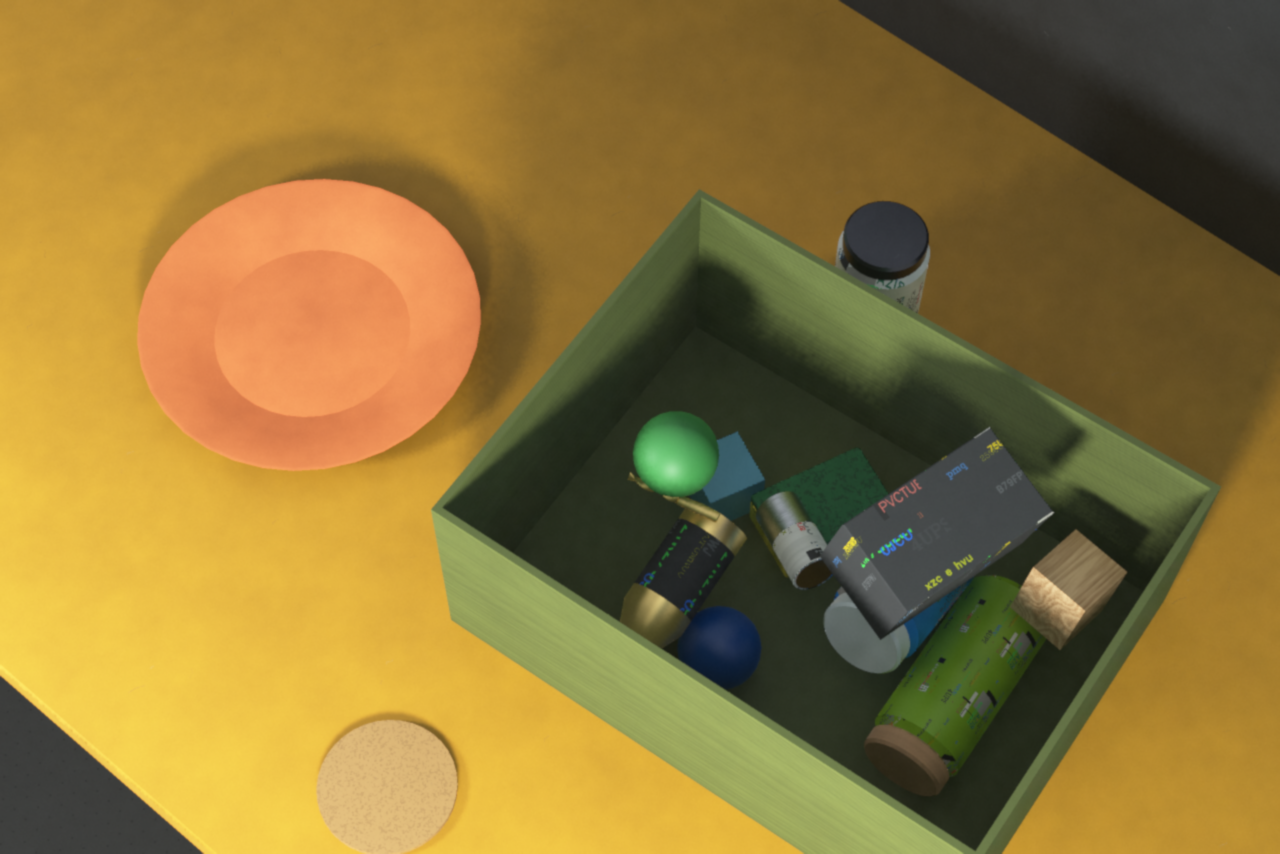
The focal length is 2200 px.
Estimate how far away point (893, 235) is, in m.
1.517
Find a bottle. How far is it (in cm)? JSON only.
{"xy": [680, 577], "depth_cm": 145.7}
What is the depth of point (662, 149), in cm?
172.8
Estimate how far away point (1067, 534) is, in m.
1.544
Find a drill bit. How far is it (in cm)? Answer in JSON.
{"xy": [683, 502], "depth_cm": 146.1}
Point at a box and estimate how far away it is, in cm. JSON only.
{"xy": [935, 533], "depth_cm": 136.4}
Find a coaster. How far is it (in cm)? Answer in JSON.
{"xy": [387, 787], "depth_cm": 146.8}
